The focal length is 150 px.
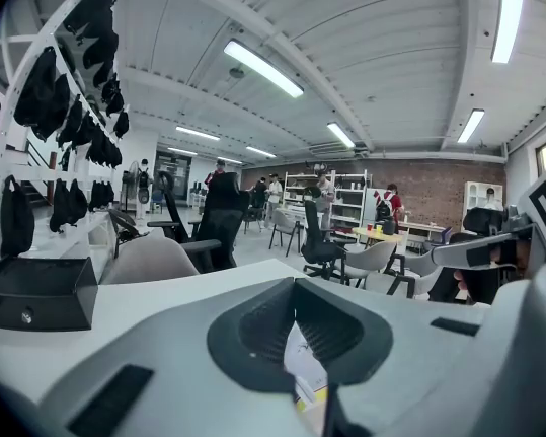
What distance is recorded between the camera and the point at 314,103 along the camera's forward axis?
7.548 ft

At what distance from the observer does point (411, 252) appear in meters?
2.805

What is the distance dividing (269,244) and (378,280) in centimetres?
195.3

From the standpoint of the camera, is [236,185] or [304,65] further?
[304,65]

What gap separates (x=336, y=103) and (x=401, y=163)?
2653 mm

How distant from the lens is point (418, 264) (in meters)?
0.865

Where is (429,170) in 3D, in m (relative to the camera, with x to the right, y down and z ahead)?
(3.919, -1.132, 2.599)

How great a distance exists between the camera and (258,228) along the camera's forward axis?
415.1cm

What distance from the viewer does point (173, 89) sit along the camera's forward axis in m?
1.935

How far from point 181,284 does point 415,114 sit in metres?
3.657

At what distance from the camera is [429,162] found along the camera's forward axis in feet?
8.444

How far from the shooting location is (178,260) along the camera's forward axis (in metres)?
0.578

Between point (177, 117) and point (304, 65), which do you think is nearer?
point (304, 65)

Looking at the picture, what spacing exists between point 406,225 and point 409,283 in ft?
11.167

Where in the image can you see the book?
(304, 367)

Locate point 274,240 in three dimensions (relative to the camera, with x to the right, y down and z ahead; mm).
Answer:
(18, 472, 3228)

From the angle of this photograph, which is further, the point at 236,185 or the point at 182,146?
the point at 182,146

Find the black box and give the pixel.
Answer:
(34, 292)

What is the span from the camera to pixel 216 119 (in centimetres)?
327.9
